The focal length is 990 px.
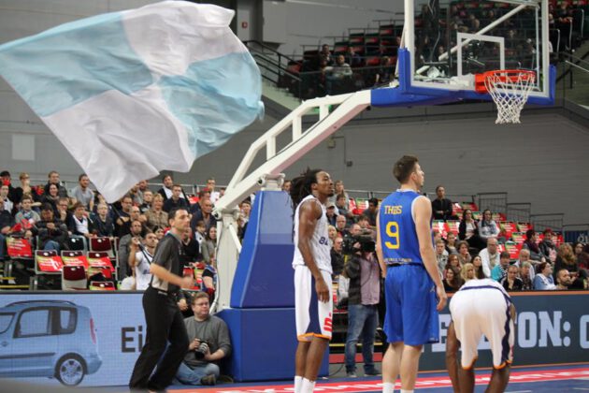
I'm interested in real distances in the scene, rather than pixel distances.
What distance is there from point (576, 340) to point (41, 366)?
8.86 metres

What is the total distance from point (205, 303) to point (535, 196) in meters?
16.8

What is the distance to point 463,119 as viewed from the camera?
1109 inches

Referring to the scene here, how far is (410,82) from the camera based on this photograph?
531 inches

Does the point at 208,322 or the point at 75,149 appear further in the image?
the point at 208,322

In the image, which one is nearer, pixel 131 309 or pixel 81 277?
pixel 131 309

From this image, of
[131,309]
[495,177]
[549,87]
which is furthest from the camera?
[495,177]

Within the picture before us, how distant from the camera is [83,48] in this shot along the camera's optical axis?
925 cm

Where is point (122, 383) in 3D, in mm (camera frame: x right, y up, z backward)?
(-2141, -2315, -12297)

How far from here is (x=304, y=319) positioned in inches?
350

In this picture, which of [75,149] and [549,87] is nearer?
[75,149]

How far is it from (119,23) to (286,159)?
4017 millimetres

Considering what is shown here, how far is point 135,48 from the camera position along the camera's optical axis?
9656mm

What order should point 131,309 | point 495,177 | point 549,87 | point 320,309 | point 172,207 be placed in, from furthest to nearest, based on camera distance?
point 495,177, point 172,207, point 549,87, point 131,309, point 320,309

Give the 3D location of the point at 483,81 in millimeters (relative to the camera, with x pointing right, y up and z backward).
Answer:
(2738, 1656, -14328)

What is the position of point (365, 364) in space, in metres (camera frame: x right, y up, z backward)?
(0.99, -2.36, -13.94)

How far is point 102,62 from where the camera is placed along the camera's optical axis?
9.37 metres

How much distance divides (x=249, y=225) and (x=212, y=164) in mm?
17220

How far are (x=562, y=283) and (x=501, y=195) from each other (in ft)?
34.7

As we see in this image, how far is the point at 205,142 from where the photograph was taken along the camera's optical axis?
404 inches

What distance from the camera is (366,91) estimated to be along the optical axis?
43.7ft

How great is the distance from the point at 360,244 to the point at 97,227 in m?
6.41

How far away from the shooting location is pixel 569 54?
27156 mm
